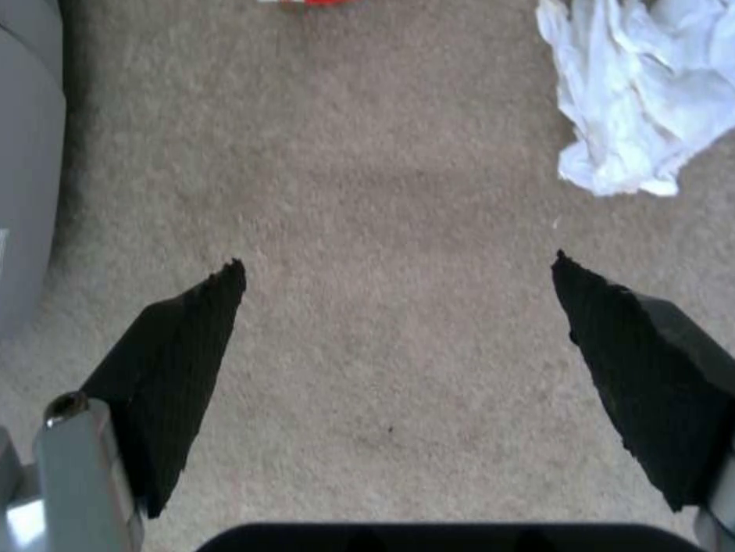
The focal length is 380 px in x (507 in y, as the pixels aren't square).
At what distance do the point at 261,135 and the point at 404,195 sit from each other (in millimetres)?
95

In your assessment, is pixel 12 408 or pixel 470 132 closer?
pixel 470 132

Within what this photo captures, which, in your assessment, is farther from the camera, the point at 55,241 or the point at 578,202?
the point at 55,241

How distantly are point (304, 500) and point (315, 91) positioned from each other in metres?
0.25

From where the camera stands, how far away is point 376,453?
0.29 m

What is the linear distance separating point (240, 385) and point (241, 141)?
14.3 centimetres

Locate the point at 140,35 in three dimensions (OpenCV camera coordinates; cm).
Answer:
(-14.0, -11.2, 23.5)

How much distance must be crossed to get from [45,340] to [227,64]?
26.6 cm

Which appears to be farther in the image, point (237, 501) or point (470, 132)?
point (237, 501)

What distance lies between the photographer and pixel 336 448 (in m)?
0.30

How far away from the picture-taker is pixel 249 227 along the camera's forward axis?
262 mm

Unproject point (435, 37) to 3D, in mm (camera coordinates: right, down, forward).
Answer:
(35, -92, 195)

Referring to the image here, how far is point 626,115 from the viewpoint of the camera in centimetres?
16.2

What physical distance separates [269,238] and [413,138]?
111 millimetres

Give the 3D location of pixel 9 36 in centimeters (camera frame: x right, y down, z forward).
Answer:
(-17.4, -8.8, 18.7)

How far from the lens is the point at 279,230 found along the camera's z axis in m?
0.26

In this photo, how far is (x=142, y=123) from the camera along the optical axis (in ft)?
0.83

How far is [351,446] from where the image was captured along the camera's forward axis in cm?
29.6

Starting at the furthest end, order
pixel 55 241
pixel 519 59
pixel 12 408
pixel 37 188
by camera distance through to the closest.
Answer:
pixel 12 408 > pixel 55 241 > pixel 37 188 > pixel 519 59

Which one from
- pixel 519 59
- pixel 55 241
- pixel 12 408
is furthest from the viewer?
pixel 12 408

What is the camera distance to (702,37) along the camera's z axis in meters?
0.15

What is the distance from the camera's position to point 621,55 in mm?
157

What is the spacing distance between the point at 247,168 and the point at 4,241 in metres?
0.15
